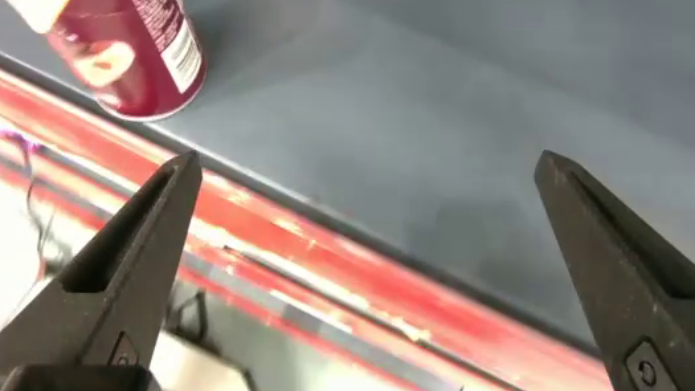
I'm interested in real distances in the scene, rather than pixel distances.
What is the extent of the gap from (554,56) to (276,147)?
0.186 m

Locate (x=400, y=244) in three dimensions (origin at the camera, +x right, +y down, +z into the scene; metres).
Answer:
(0.028, 0.025, 0.228)

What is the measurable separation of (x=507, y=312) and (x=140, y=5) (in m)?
0.219

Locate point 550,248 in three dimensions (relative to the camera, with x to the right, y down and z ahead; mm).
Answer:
(107, 28, 235)

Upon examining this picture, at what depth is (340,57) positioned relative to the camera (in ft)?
0.872

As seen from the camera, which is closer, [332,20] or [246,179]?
[246,179]

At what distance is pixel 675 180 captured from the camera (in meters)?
0.257

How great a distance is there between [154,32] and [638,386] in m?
0.206

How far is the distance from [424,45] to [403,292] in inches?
6.02

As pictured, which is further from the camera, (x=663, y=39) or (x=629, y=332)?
(x=663, y=39)

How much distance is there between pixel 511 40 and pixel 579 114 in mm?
63

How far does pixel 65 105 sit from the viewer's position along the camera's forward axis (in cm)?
24.0

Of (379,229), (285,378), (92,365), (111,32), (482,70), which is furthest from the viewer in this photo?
(285,378)

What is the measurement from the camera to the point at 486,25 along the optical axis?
0.932 ft

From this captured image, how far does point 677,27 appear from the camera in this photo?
29.6 centimetres

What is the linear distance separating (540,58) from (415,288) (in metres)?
0.169

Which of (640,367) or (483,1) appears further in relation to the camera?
(483,1)

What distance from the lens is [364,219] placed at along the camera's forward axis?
23.1cm

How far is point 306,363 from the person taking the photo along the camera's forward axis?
3.514ft

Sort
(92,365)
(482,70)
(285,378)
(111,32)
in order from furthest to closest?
(285,378), (482,70), (111,32), (92,365)

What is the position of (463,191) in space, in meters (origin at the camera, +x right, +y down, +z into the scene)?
(0.064, -0.002, 0.242)

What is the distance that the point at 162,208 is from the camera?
10.1cm

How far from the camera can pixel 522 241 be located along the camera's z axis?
0.770ft
